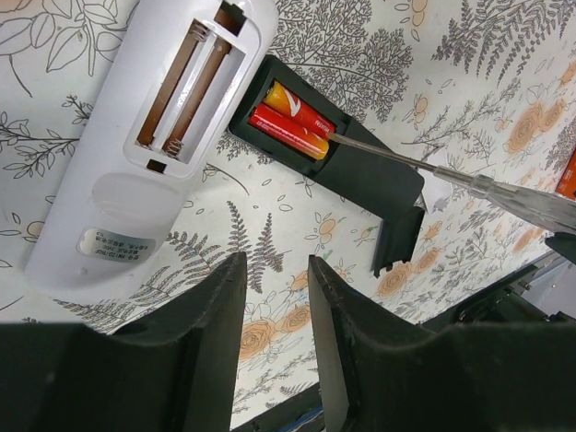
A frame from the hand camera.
How far do you reckon the surface at <238, 194> is from the surface at <511, 134>? I need it in centimeters.

25.5

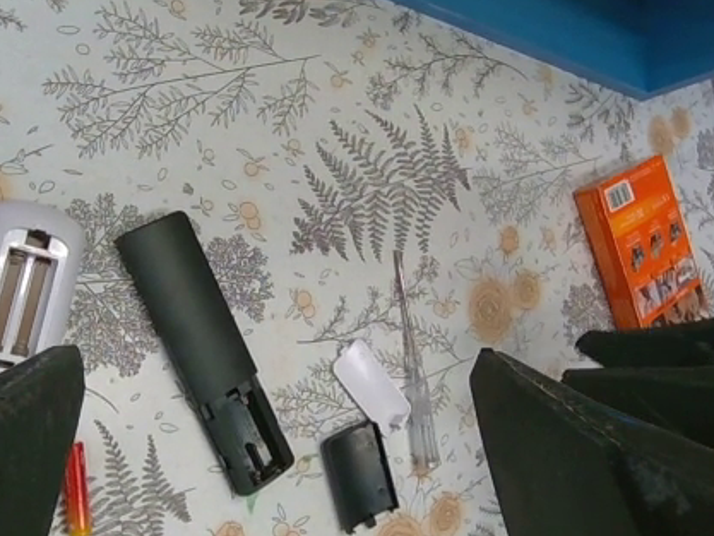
How far do you reckon the surface at <326, 160> is from the surface at <158, 487>? I need it in centimeters.

21.0

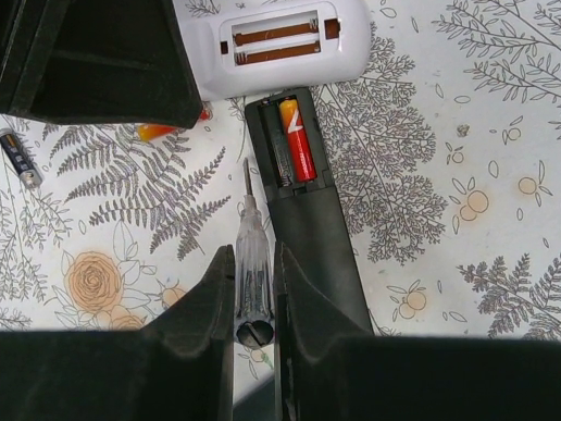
How far do you reckon the surface at <331, 125> is from the surface at <166, 115>? I need it in centimeters.

9.6

